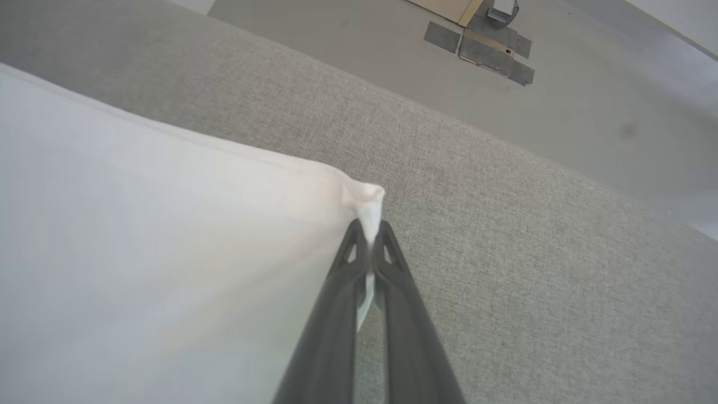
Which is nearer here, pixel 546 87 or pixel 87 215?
pixel 87 215

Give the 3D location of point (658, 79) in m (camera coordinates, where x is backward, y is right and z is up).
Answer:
(-0.586, 0.673, 0.273)

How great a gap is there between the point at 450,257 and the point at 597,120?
25.00 inches

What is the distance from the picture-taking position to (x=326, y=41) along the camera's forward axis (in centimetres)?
50.6

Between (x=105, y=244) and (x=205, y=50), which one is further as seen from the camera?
(x=205, y=50)

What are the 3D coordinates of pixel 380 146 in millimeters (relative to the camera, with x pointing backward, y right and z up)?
(-140, 11, 27)

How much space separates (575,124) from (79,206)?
70.5 cm

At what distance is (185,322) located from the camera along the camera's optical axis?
4.01 inches

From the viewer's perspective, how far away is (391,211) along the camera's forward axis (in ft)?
0.42

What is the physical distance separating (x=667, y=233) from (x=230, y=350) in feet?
0.79

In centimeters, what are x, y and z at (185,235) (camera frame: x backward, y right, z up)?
(-11.0, -7.0, -1.4)

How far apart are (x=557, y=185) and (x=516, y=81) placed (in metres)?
0.49

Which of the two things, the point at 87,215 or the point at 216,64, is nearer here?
the point at 87,215

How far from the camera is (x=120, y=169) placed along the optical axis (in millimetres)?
114

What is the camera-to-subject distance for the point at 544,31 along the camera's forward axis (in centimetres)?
56.2

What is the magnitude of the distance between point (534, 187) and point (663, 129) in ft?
2.35

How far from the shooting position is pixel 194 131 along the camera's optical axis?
0.13m

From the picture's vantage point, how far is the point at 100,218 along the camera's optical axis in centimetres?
10.7

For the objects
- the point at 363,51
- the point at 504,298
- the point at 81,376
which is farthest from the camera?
the point at 363,51

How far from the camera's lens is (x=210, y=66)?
0.14m

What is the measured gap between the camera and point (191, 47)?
14.1 cm

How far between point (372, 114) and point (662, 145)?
2.503ft

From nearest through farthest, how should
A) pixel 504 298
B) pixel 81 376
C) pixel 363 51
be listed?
pixel 81 376 < pixel 504 298 < pixel 363 51
